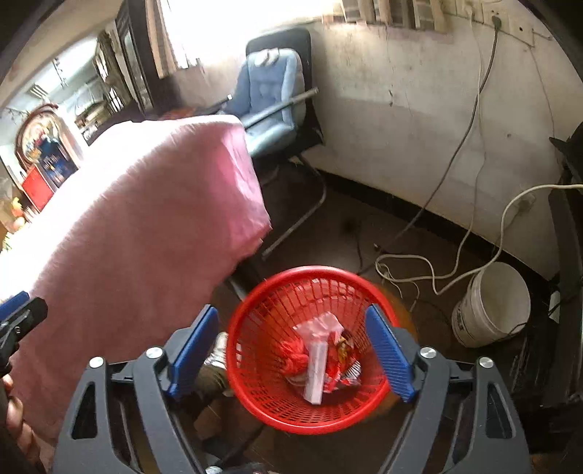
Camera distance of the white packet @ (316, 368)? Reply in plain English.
The distance between the lens and the white packet @ (316, 368) is 12.5 inches.
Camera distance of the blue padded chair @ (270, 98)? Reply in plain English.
The distance between the lens and the blue padded chair @ (270, 98) is 31.9 inches.
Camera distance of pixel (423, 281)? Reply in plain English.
The distance between the lens and pixel (423, 281) is 32.2 inches.
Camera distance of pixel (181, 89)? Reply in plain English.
The distance between the lens and pixel (181, 89) is 53.1 inches.
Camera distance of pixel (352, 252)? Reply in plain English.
The distance between the lens and pixel (352, 252) is 38.6 inches.
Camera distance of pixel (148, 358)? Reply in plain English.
The distance between the lens and pixel (148, 358) is 2.4 inches.
